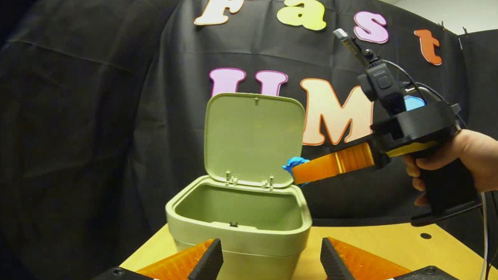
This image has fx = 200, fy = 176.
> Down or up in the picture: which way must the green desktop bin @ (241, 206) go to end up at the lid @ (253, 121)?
up
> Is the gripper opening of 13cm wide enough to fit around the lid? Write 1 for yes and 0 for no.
0
